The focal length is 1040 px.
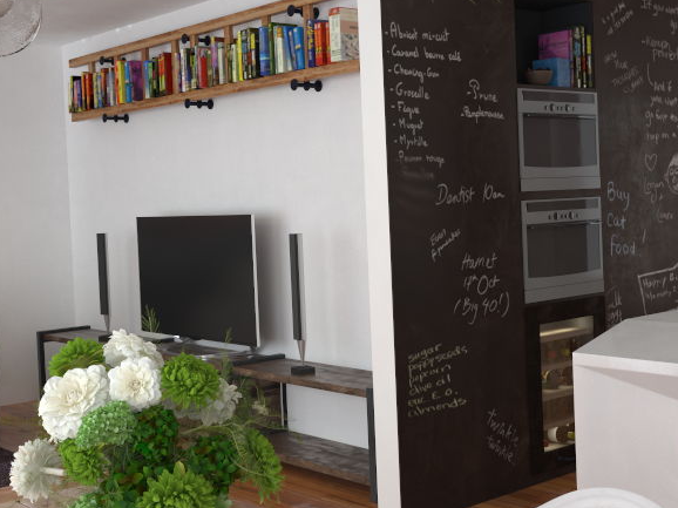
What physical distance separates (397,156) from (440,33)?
1.91 ft

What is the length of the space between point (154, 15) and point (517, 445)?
3510 millimetres

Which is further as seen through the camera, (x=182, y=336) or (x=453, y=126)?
(x=182, y=336)

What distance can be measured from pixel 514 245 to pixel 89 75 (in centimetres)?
343

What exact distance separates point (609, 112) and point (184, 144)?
2576 mm

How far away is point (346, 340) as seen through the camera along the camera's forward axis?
5244 mm

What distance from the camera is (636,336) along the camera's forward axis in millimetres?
3124

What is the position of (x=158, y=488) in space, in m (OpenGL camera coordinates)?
(-0.23, -0.29, -1.32)

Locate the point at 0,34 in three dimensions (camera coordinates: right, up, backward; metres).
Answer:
(-0.56, 0.36, -1.72)

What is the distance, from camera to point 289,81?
5.22 metres

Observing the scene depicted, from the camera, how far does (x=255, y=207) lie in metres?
5.78

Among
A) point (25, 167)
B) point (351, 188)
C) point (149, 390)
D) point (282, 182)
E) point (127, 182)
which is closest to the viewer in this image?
point (149, 390)

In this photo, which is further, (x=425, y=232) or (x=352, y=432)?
(x=352, y=432)

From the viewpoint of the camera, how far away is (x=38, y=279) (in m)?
7.41

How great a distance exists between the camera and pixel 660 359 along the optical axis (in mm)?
2782

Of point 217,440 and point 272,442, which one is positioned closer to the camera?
point 217,440

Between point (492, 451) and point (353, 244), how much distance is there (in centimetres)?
124

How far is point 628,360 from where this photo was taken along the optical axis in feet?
9.30

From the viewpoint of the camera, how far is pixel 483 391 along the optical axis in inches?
177

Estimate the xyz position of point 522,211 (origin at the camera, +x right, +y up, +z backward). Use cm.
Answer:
(82, 19, -464)

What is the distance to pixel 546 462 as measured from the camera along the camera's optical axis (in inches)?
187

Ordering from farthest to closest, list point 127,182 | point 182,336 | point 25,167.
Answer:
point 25,167 → point 127,182 → point 182,336

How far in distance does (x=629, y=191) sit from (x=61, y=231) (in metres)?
4.17
